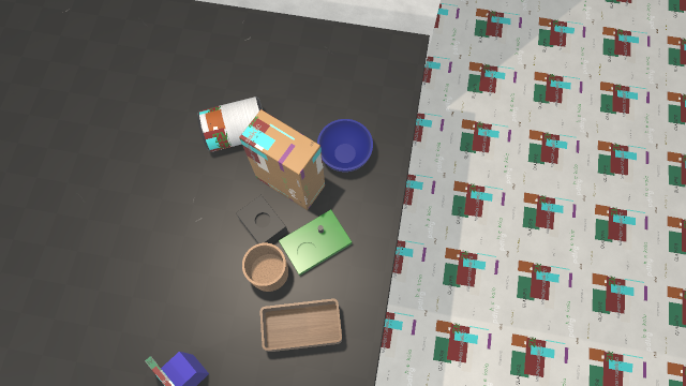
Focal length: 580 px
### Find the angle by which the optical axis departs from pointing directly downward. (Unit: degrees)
~19°

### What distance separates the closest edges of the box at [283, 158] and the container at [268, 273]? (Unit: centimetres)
~9.0 cm

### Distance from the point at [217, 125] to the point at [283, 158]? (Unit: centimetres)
~19.4 cm

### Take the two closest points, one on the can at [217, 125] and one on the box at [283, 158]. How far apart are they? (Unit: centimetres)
~2.3 cm

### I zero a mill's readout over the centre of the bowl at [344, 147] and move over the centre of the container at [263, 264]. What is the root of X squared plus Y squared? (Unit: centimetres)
~24.9 cm

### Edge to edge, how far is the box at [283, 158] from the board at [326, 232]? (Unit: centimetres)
~2.4 cm

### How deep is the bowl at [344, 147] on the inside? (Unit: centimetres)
~4.0 cm

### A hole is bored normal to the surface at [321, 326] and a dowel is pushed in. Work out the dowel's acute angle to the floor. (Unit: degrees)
~90°

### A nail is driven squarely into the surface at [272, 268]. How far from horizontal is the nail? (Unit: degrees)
~90°

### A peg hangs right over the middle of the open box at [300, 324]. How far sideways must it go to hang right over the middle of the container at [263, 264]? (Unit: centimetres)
~10.7 cm

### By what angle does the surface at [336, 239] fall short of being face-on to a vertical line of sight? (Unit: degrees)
~0°

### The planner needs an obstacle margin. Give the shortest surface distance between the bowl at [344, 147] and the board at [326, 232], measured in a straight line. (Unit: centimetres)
~6.7 cm

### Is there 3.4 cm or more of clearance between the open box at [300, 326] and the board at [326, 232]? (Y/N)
Y

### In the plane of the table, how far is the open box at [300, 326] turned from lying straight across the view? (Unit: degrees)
~6°

